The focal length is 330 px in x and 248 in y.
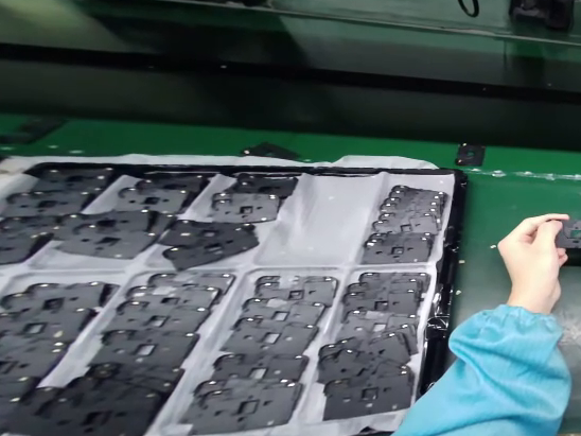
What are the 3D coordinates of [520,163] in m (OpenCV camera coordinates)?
(0.268, -0.121, 0.483)

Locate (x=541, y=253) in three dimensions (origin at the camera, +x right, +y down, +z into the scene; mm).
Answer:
(172, 43, 268)

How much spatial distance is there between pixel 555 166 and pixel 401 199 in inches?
9.30

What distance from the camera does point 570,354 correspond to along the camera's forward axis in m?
0.28

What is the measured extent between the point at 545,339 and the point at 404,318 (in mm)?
164

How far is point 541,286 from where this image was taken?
10.49 inches

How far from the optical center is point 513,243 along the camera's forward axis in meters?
0.31

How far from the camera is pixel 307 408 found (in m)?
0.37

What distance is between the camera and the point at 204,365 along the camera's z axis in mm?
440

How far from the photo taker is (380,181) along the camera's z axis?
519mm

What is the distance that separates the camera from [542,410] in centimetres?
23.1

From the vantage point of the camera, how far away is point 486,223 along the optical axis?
0.42 m

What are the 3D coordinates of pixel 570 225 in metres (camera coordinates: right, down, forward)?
(0.223, 0.009, 0.290)

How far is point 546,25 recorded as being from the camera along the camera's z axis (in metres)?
0.76
